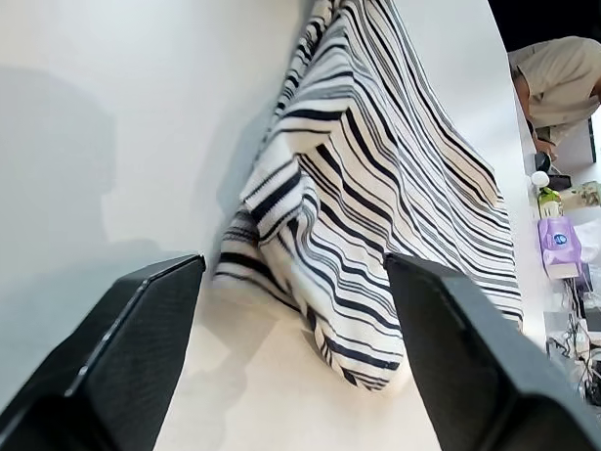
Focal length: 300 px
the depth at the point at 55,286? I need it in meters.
Somewhere near 0.077 m.

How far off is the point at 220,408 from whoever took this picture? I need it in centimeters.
9.9 cm, roughly.

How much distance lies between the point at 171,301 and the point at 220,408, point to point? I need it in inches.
roughly 1.9 in

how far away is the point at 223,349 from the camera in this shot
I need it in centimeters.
The camera is 10.4 cm from the point at 223,349.

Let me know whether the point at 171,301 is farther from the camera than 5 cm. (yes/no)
Yes

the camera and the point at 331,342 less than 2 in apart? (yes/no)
No

